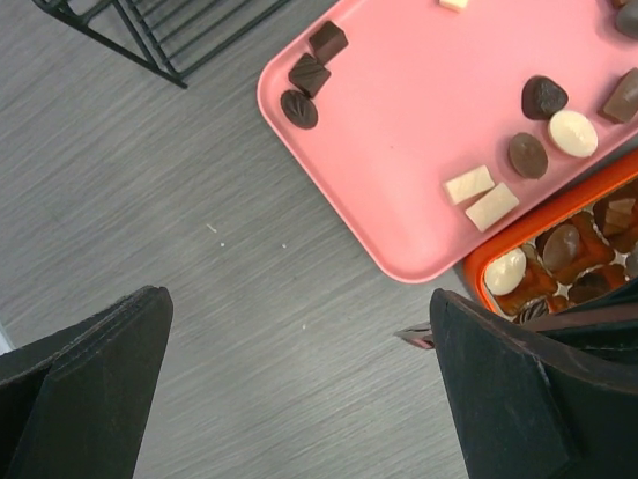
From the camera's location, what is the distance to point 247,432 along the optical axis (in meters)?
0.414

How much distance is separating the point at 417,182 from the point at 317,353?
6.68 inches

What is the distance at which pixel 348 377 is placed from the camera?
1.299 ft

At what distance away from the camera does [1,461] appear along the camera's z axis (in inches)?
2.59

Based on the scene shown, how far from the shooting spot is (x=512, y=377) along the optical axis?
0.305 ft

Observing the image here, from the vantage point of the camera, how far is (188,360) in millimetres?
415

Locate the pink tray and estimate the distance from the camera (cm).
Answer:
(401,146), 36.9 cm

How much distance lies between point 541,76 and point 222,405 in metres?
0.382

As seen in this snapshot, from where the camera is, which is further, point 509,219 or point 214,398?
point 214,398

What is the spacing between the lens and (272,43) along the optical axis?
0.378 m

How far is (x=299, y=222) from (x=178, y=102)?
150 mm

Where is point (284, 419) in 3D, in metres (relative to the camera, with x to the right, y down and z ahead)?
(-0.031, 0.162, 0.408)

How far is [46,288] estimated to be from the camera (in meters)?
0.429

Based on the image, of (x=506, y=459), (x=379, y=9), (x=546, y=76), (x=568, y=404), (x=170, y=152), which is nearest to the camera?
(x=568, y=404)

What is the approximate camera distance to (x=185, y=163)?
1.307 feet

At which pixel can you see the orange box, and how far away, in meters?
(476,275), 0.322 meters

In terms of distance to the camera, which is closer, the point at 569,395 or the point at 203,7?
the point at 569,395

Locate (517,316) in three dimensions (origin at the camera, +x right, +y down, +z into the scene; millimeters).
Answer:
(153, 59, 351)
